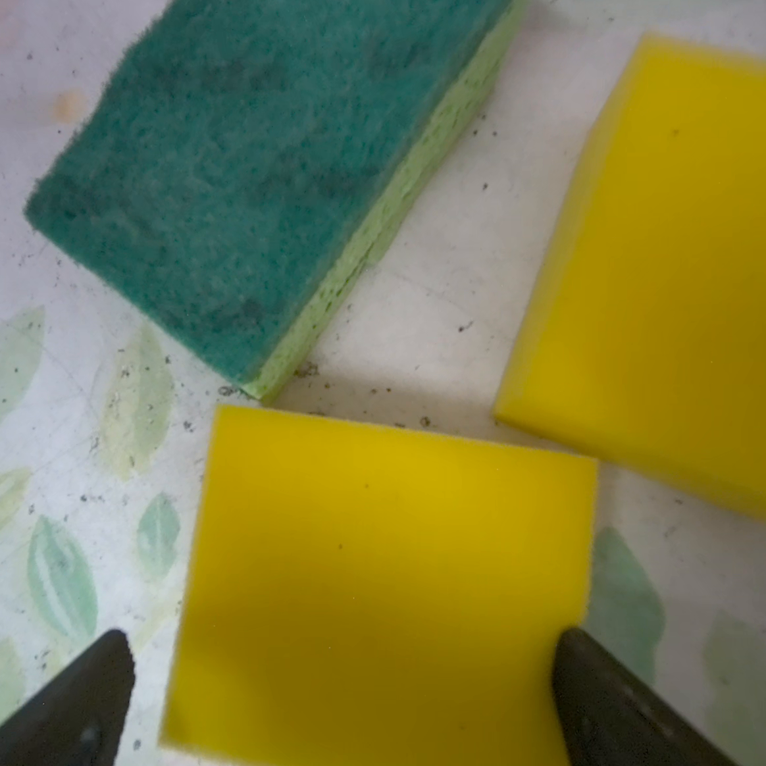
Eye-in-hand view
> How much further along its pointing direction must the tool tip go to reach the level of the dark green cleaning sponge located at (289,103)? Round it.
About 5 centimeters.
> Horizontally speaking, is the thick yellow sponge located at (390,578) right of the tool tip?
Yes.
> How much does the wrist need to advance for the fingertips to be even with the thick yellow sponge located at (390,578)? Round it.
About 1 centimeter.
> Is moving up or moving down in the wrist cam view what aims the gripper at the thick yellow sponge located at (390,578)?
Up.
> left/right + up/down from the gripper axis to the dark green cleaning sponge located at (289,103)
Round it.
1 centimeter to the left, 10 centimeters up.
